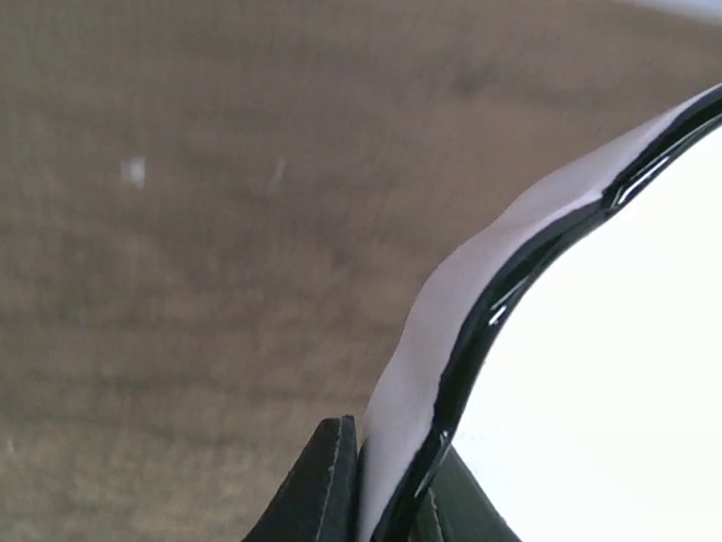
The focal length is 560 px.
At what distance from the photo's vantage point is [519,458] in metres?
0.111

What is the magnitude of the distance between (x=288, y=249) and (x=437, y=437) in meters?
0.191

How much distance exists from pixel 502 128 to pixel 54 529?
0.277 metres

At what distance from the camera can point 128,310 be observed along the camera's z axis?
0.231 meters

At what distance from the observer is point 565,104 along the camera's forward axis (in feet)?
1.060

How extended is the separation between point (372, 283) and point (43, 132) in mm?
157

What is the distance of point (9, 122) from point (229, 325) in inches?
4.94

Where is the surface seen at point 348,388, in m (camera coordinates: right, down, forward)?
(-0.006, 0.052, 0.250)

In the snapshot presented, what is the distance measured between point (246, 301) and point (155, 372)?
0.046m

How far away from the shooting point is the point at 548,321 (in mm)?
104

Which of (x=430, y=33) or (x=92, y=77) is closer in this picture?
(x=92, y=77)

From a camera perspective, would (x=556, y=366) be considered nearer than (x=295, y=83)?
Yes

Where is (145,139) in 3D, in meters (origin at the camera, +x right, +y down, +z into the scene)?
(-0.096, -0.059, 0.248)

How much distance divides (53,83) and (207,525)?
0.649 ft

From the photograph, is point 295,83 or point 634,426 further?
point 295,83

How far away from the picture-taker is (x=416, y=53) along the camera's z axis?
30.1cm

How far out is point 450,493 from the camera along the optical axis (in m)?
0.066

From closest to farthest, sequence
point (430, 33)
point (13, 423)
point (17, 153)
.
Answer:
1. point (13, 423)
2. point (17, 153)
3. point (430, 33)

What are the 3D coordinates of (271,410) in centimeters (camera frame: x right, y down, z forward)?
(-3.8, 5.9, 23.9)

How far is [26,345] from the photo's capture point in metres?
0.218

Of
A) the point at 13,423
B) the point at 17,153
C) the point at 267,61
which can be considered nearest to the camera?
the point at 13,423

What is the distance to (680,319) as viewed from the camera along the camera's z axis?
0.111m

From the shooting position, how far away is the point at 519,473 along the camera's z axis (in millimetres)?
112
